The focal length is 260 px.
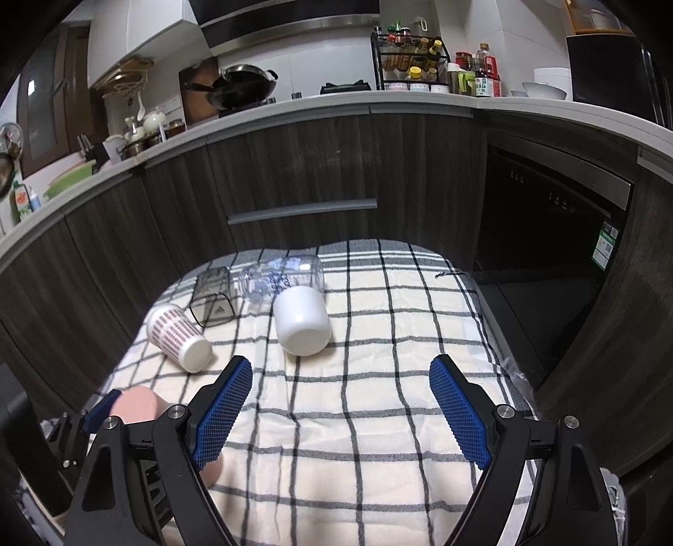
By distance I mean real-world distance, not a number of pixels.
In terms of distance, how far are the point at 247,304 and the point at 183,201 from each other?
0.798m

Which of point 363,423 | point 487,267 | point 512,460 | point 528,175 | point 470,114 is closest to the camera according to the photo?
point 512,460

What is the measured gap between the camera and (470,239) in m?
0.936

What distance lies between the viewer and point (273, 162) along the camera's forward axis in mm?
810

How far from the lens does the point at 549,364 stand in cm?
47.5

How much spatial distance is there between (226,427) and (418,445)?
194 mm

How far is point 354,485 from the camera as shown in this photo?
18.1 centimetres

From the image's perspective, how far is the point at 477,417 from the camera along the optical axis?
2.71 inches

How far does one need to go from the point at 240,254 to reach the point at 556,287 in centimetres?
74.8

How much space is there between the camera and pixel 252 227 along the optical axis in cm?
96.7

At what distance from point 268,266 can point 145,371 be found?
0.259 meters

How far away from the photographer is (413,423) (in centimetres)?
22.4

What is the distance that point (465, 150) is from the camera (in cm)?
73.5

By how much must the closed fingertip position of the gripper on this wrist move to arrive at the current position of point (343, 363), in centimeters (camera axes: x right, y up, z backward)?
(0.2, -5.3, -16.9)

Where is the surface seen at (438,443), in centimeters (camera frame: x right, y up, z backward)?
(9.3, -14.6, -20.1)

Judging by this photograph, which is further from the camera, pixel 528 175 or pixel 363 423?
pixel 528 175

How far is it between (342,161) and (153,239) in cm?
88.4

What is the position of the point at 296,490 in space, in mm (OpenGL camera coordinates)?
(-40, -183, -179)

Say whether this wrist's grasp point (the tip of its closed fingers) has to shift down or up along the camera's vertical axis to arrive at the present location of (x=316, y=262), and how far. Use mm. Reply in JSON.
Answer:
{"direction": "up", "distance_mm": 73}

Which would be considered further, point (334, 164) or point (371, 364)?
point (334, 164)

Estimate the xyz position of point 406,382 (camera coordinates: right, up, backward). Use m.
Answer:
(0.072, -0.103, -0.265)

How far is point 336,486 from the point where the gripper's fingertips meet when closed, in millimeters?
150

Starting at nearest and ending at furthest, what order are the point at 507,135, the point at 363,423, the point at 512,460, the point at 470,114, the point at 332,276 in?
the point at 512,460
the point at 363,423
the point at 332,276
the point at 507,135
the point at 470,114

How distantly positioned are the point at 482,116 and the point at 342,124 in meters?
0.486

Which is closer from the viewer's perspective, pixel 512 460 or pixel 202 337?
pixel 512 460

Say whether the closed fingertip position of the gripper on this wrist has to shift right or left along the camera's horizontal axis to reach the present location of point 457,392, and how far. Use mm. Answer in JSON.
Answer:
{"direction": "right", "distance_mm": 42}

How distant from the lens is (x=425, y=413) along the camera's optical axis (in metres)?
0.230
